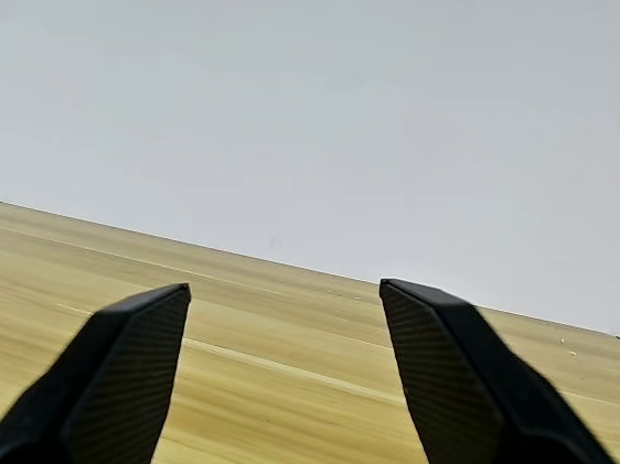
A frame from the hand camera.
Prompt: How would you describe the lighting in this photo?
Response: Bright and fairly even.

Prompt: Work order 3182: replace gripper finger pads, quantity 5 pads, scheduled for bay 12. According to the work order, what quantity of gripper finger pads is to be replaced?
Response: 5 pads

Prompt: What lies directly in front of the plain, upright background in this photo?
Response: A wood-grained surface lies directly in front of it.

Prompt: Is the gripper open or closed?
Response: The gripper is open, with a wide gap between its two fingers.

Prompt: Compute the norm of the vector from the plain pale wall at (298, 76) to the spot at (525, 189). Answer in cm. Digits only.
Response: 40.7

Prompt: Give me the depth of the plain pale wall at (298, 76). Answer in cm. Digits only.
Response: 56.5

